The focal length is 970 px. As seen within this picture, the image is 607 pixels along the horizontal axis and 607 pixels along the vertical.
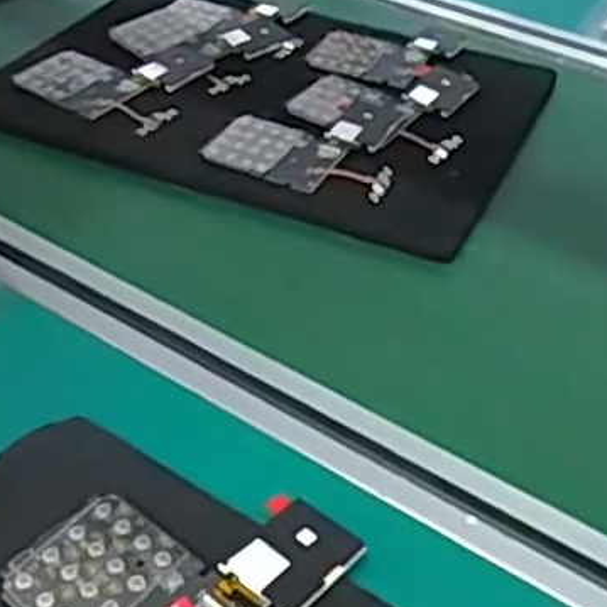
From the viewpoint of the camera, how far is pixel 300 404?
45.1 centimetres

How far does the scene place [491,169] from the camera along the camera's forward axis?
61.5 centimetres

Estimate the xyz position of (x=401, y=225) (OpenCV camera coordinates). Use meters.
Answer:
(0.057, -0.045, 0.560)

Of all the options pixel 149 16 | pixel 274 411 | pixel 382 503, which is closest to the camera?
pixel 382 503

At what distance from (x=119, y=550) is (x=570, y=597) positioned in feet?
0.57

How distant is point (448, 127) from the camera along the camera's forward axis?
25.11 inches

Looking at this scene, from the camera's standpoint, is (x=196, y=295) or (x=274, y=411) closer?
(x=274, y=411)

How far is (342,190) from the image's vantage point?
0.58 m

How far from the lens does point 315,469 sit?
41.5cm

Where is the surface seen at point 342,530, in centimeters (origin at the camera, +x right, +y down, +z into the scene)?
(1.5, 8.9, 38.4)

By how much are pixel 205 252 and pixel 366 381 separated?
0.414 feet

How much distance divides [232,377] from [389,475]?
9.2 centimetres

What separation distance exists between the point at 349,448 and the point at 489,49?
1.380 ft

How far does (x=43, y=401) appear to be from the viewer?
0.47 m

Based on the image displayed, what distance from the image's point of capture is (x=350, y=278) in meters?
0.56

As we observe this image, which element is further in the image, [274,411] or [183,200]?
[183,200]

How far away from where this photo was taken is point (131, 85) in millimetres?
665

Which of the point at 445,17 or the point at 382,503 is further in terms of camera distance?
the point at 445,17

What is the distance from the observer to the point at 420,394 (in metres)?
0.53

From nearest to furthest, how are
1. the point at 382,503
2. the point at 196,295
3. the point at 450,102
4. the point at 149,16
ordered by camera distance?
the point at 382,503
the point at 196,295
the point at 450,102
the point at 149,16

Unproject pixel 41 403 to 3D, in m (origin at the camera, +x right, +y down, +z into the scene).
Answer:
(-0.126, 0.048, 0.469)

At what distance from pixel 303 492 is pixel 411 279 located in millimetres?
183

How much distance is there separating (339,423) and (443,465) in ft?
0.17
